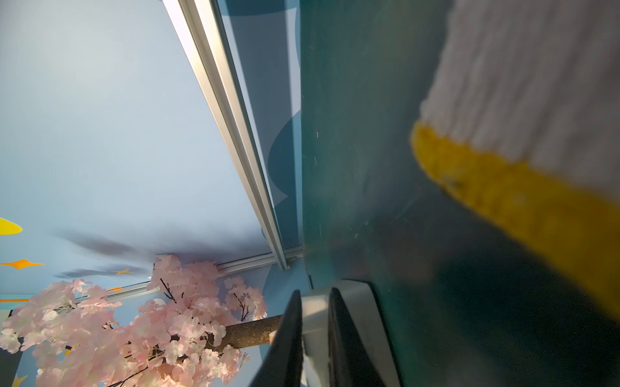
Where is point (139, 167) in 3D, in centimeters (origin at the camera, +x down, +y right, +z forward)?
(-2.8, -28.7, 36.6)

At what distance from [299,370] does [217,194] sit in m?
0.45

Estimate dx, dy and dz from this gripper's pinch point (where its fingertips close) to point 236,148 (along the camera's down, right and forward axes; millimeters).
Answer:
(-94, -96, 177)

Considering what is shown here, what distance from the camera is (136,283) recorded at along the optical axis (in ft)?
2.44

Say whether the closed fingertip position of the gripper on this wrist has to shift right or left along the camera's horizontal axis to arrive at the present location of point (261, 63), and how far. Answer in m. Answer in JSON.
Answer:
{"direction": "left", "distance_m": 0.064}

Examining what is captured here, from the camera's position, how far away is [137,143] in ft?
1.08

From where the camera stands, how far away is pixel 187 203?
475mm

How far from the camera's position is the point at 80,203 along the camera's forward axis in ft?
1.30

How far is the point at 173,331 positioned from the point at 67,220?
0.31 metres

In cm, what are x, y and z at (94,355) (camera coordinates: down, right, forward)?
(31.6, -42.7, 43.1)

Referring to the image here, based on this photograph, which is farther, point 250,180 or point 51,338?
point 51,338

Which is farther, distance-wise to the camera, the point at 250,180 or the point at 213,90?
the point at 250,180

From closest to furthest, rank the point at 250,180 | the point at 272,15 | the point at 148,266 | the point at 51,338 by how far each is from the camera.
1. the point at 272,15
2. the point at 250,180
3. the point at 51,338
4. the point at 148,266

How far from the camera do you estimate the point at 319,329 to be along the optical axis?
0.315ft

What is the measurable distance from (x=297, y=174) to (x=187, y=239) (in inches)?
14.88

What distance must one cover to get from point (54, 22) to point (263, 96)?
207 millimetres

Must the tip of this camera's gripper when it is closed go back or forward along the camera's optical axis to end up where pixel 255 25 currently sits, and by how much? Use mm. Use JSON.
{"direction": "forward", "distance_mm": 142}

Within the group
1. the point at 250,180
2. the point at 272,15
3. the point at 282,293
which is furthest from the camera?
the point at 282,293

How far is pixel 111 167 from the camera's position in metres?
0.35

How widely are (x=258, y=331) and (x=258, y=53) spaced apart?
0.56m

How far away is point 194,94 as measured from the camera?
29.0 centimetres

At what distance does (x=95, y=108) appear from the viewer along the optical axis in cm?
27.7

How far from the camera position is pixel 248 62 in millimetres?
264

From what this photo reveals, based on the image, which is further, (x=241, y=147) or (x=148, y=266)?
(x=148, y=266)

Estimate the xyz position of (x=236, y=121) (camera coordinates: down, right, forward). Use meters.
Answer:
(-0.065, -0.080, 0.239)

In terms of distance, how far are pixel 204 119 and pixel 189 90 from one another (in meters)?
0.05

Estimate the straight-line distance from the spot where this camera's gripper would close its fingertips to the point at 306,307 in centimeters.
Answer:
1.5
